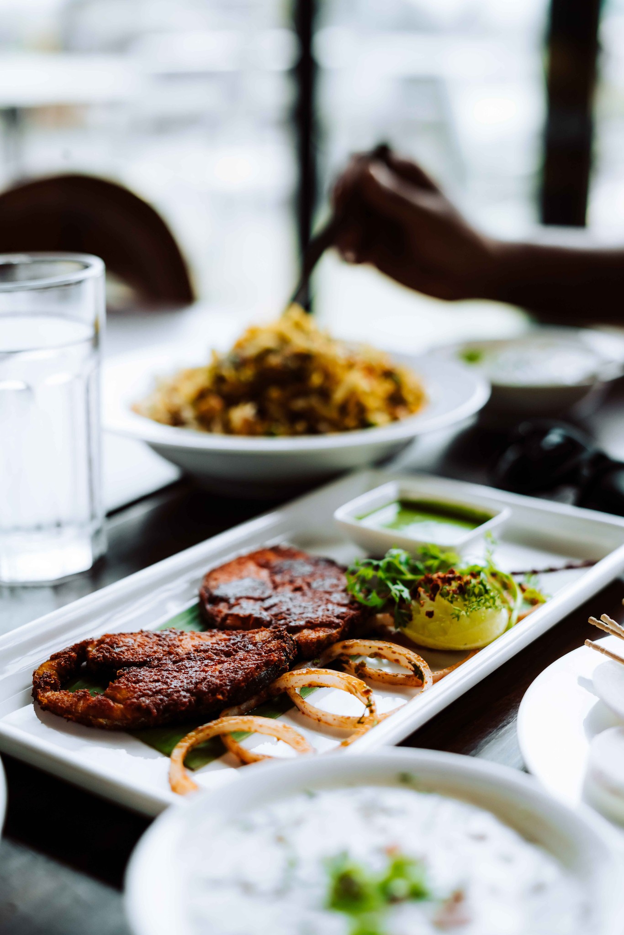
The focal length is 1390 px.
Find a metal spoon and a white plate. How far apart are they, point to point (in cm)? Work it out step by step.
Metal spoon: at (324, 240), depth ≈ 108.3 cm
White plate: at (283, 452), depth ≈ 80.2 cm
Difference in the image plane ≈ 17.0 cm
Depth difference = 108.3 - 80.2 = 28.1 cm
Distance = sqrt(difference in the image plane^2 + depth difference^2) = sqrt(17.0^2 + 28.1^2) = 32.8 cm
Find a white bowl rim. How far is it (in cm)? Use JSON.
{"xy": [297, 443], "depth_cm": 80.6}
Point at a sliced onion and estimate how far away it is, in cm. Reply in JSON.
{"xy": [225, 728], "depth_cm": 59.9}
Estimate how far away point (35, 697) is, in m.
0.622
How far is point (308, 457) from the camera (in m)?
0.813
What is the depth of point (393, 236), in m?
1.247
